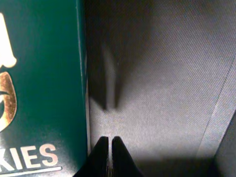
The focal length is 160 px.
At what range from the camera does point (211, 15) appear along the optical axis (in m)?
0.088

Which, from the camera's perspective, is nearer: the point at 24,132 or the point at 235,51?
the point at 24,132

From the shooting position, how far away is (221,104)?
12.1 centimetres

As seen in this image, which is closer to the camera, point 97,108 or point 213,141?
point 97,108

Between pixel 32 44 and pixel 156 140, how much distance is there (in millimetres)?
113

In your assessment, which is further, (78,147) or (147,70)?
(147,70)

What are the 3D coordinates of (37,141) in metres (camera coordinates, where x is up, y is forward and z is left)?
(-0.022, 0.065, 0.034)

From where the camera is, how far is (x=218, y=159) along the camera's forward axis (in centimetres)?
14.6

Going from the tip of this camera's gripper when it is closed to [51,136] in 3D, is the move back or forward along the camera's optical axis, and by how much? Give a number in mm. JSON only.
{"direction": "back", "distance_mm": 30}

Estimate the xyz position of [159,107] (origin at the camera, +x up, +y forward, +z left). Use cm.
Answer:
(-1.3, 11.4, -2.9)

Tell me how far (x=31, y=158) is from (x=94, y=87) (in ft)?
0.164

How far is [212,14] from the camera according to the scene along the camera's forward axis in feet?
0.289

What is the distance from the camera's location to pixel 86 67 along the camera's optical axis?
0.091 metres

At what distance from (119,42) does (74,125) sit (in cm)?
5.0

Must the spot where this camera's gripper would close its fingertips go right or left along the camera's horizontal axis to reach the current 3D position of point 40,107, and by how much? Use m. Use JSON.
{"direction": "left", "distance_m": 0.024}

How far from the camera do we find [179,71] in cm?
10.2

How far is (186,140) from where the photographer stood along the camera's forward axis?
13.5 cm

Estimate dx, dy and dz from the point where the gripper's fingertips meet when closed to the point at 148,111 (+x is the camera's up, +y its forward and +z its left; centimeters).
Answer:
(1.8, 1.9, -2.7)

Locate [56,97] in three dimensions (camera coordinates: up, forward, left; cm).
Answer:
(-0.3, 5.9, 2.4)

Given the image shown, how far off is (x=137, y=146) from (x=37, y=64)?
0.341 feet

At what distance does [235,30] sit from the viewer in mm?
94

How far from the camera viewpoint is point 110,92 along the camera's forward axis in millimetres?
103

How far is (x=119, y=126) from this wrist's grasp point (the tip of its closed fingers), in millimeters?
24

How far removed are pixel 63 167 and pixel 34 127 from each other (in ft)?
0.083

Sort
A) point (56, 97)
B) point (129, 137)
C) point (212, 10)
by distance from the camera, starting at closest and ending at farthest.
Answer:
point (56, 97) → point (212, 10) → point (129, 137)

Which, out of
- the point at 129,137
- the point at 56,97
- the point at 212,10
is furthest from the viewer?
the point at 129,137

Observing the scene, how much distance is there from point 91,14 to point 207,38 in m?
0.067
